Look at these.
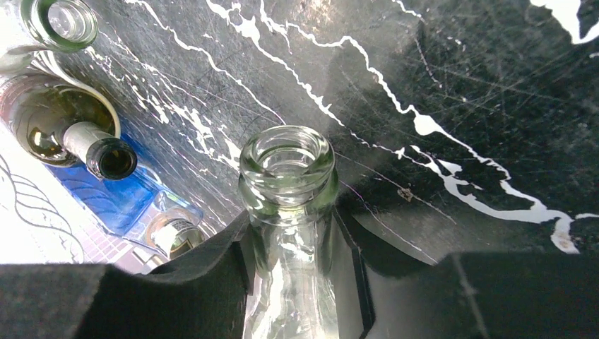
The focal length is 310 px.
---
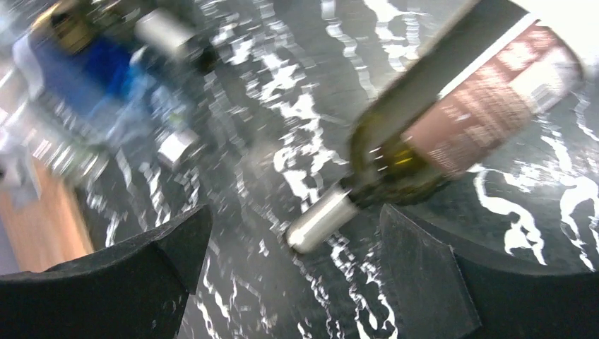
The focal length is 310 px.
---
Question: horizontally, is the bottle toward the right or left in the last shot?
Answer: right

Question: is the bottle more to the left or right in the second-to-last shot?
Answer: left

